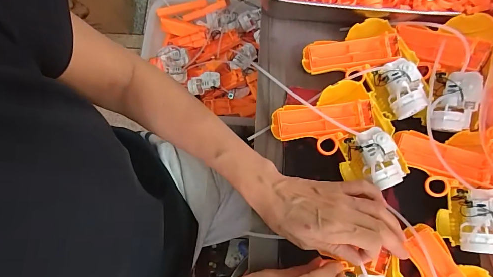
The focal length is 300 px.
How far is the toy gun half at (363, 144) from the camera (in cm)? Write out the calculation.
Edge pixels: (270, 79), (397, 149)
True span ≈ 16.9 cm
Span in the image = sqrt((397 - 270)^2 + (149 - 79)^2) = 145 px
Distance from the camera = focal length * true span / span in the image = 300 * 16.9 / 145 = 35.0 cm
